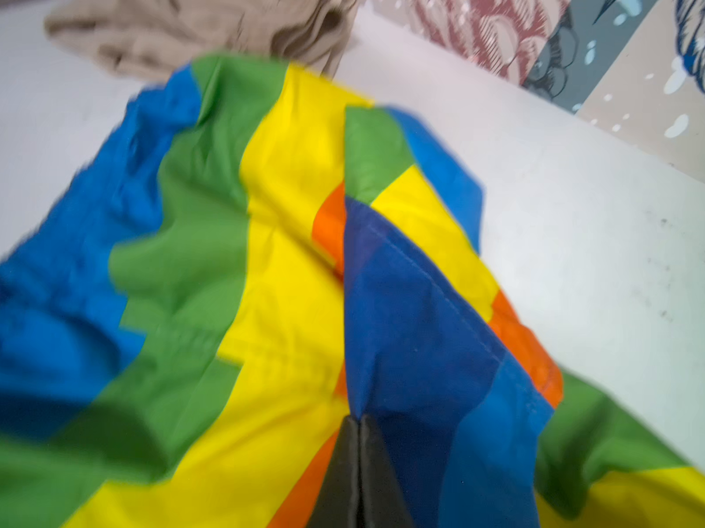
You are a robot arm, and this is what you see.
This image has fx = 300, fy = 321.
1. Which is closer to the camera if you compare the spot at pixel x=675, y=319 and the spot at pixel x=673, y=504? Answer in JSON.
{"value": "spot at pixel x=673, y=504"}
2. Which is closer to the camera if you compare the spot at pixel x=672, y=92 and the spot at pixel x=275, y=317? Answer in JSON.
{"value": "spot at pixel x=275, y=317"}
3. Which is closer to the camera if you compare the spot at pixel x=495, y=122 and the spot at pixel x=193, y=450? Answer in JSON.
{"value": "spot at pixel x=193, y=450"}
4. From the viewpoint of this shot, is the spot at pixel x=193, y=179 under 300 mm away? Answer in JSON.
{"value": true}
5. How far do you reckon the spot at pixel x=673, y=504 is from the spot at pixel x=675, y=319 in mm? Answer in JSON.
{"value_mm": 185}
